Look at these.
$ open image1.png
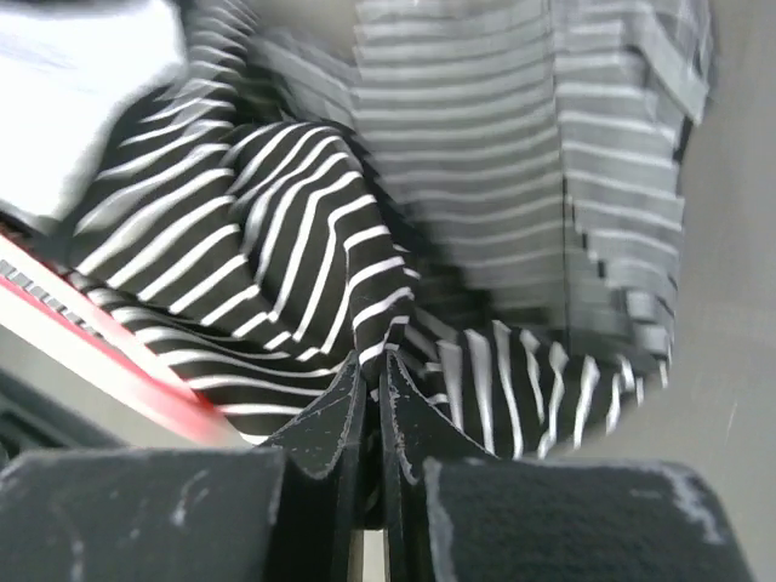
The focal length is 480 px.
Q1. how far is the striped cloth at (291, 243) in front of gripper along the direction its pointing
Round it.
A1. Something like 5 centimeters.

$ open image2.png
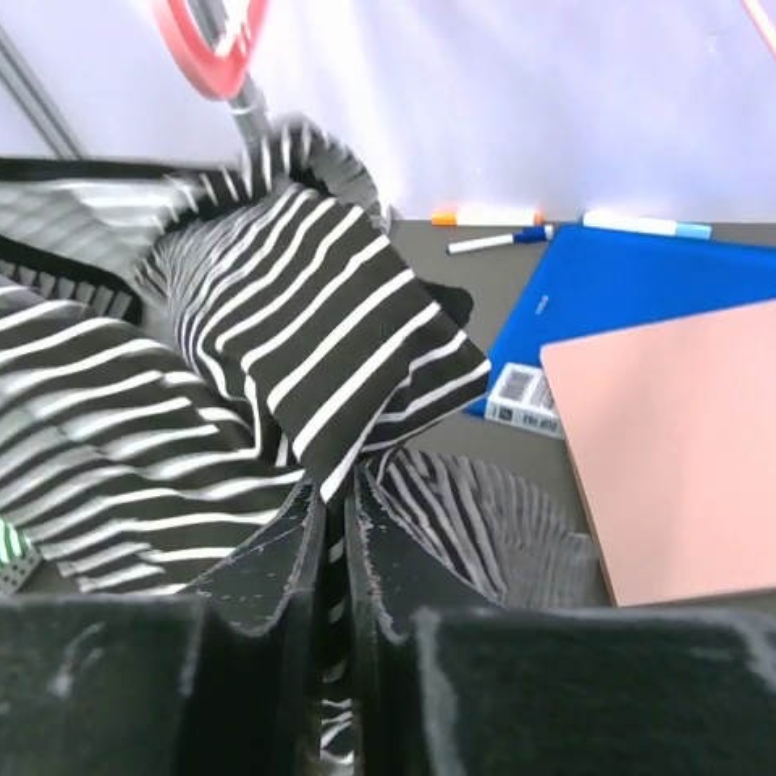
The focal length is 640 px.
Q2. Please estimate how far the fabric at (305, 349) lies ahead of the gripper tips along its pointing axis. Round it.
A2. I'd say 2 centimeters.

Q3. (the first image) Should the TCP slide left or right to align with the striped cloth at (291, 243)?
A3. Left for the striped cloth at (291, 243).

